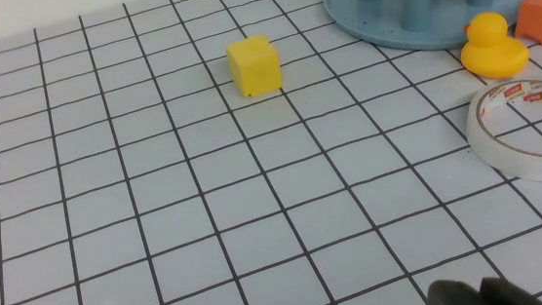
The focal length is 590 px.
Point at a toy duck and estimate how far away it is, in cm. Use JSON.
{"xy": [493, 44], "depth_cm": 46.3}
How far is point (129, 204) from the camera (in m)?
0.43
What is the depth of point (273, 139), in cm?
45.6
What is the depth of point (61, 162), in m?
0.47
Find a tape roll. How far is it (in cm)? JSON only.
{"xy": [521, 123], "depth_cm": 43.2}
